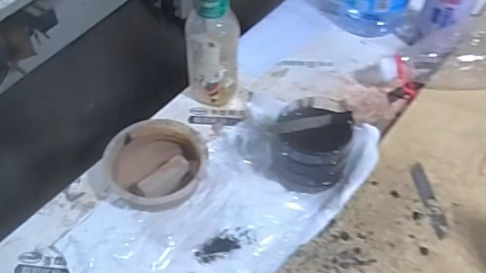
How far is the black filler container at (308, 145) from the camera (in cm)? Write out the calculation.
Opposite edges: (312, 98), (312, 192)
Real size ≈ 11.4 cm
Size in the image = 192 - 98 = 94 px
Focal length ≈ 500 px
Distance = focal length * real size / size in the image = 500 * 11.4 / 94 = 60.6 cm
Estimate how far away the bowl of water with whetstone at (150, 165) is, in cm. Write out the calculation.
Opposite edges: (95, 168), (204, 168)
Real size ≈ 13.9 cm
Size in the image = 204 - 95 = 109 px
Distance = focal length * real size / size in the image = 500 * 13.9 / 109 = 63.8 cm
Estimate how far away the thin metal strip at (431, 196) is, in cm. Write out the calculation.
Opposite edges: (413, 164), (446, 237)
Real size ≈ 9.3 cm
Size in the image = sqrt((446 - 413)^2 + (237 - 164)^2) = 80 px
Distance = focal length * real size / size in the image = 500 * 9.3 / 80 = 58.1 cm
